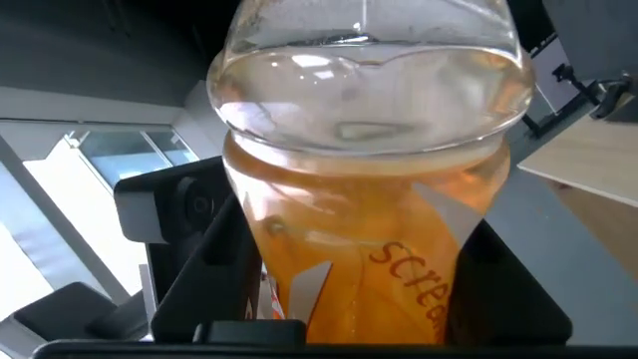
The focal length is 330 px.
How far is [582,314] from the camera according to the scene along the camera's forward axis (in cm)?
161.6

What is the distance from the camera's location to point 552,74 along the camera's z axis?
3.796 ft

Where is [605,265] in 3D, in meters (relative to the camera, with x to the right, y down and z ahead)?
(1.559, 0.458, 1.734)

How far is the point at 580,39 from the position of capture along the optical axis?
86.8 centimetres

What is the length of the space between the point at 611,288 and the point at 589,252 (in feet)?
1.13

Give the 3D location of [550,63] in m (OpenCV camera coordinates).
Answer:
(0.842, -0.420, 1.153)

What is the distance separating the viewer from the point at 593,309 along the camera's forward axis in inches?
62.56

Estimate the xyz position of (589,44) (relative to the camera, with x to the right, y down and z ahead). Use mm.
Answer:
(719, -357, 845)

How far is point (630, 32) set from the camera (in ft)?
2.34

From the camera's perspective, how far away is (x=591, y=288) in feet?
5.53

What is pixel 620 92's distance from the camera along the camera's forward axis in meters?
0.86

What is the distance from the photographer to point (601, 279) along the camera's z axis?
5.512 ft

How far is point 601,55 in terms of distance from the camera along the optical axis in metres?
0.83

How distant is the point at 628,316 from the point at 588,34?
1333 mm

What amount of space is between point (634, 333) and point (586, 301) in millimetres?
306
